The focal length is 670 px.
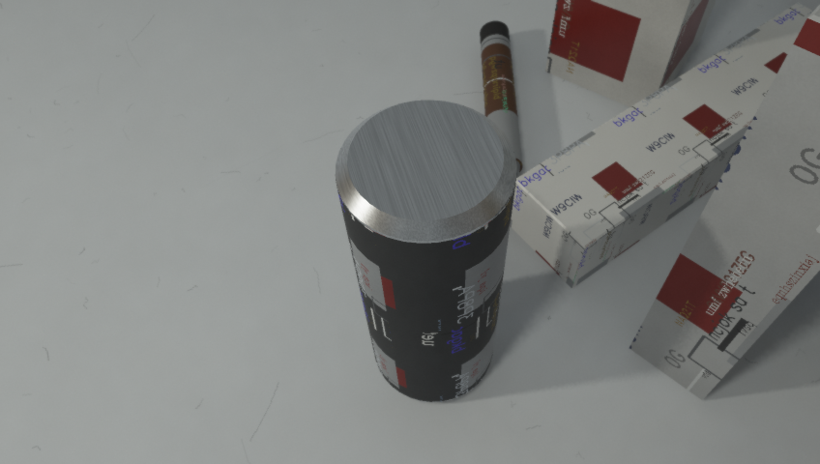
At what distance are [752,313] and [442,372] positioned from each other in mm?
111

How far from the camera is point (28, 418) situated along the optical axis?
0.295 m

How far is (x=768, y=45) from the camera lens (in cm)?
35.0

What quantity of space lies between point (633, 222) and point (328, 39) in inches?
8.97

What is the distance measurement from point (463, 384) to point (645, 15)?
0.662ft

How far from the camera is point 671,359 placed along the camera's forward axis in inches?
11.04

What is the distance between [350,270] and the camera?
1.080 ft

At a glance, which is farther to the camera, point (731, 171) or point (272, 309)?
point (272, 309)

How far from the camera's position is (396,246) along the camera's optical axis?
0.186 meters

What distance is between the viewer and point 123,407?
0.296 meters

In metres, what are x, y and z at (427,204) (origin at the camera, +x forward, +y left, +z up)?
(0.183, -0.005, 0.008)

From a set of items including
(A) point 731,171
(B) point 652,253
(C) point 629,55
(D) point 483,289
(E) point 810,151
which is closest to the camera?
(E) point 810,151

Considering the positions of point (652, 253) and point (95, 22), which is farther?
point (95, 22)

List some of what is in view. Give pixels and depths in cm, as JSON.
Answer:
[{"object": "marker", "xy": [500, 83], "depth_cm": 37.1}]

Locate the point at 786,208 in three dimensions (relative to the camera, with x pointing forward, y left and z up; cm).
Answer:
(18.9, -10.6, 0.7)

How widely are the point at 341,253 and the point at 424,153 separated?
0.150m

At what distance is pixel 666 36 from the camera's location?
333 millimetres

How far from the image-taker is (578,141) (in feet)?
1.049
